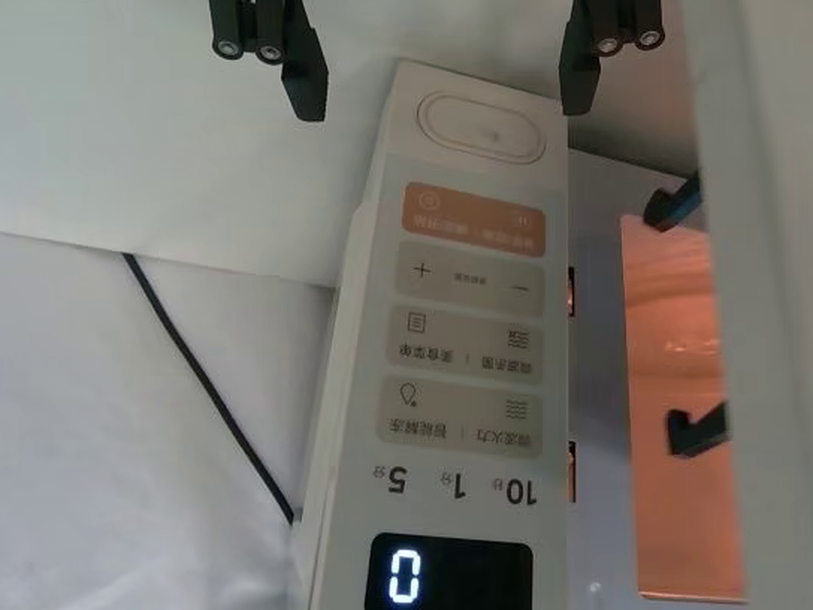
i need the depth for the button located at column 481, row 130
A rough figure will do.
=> About 251 mm.
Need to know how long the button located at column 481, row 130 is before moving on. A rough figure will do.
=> About 56 mm.
